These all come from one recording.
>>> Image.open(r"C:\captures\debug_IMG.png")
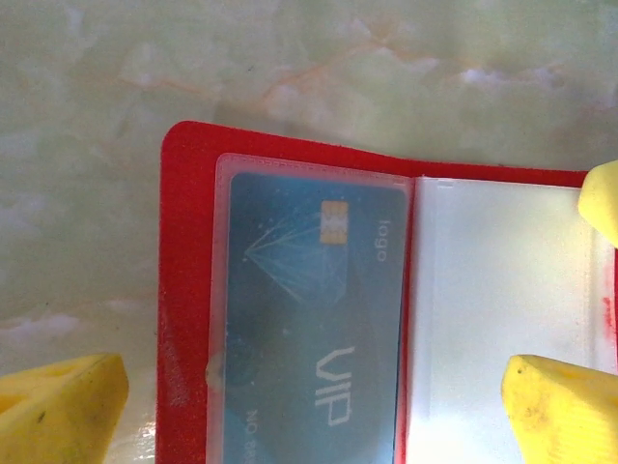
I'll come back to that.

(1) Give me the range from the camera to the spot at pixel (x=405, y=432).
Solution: 4.6 inches or so.
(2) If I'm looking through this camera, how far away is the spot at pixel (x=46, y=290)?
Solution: About 4.0 inches.
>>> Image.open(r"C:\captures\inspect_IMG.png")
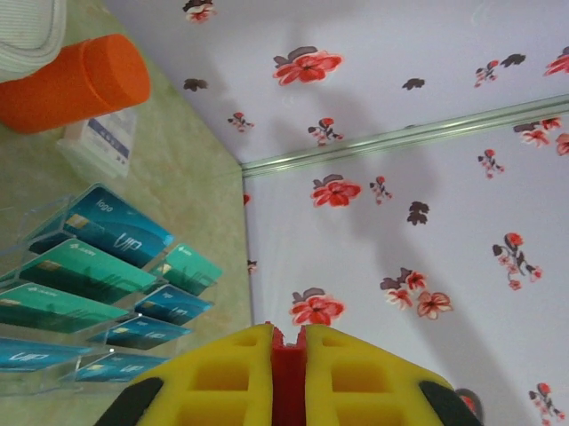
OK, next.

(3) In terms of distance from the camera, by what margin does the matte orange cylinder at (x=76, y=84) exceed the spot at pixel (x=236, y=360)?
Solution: It's 6.9 inches deeper.
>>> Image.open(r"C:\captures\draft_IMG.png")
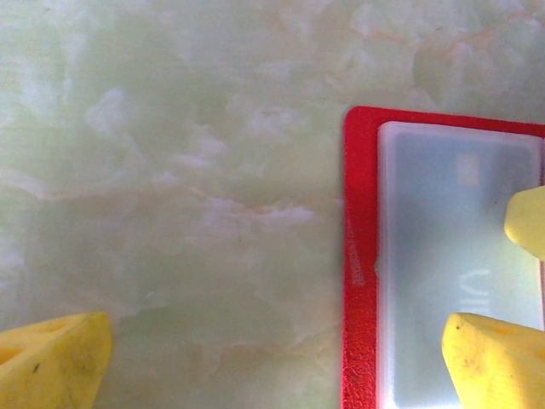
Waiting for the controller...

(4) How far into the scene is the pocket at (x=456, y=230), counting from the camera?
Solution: It's about 4.4 inches away.
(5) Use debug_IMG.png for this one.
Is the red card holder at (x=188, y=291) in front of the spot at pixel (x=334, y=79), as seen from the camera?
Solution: Yes.
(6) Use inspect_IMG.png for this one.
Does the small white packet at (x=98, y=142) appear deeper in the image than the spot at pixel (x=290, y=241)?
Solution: No.
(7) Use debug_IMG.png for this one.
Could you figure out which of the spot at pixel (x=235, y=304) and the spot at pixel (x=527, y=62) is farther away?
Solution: The spot at pixel (x=527, y=62) is the farther one.
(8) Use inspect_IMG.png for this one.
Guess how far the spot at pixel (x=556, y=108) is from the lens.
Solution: Around 29.7 inches.
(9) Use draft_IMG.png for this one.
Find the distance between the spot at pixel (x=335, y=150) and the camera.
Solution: About 4.5 inches from the camera.
